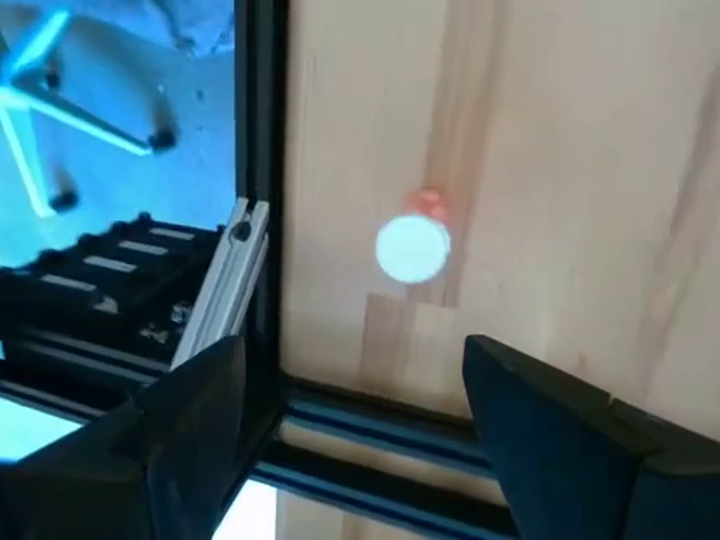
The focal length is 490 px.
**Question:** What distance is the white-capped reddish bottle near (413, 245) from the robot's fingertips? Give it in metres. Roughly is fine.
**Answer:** 0.08 m

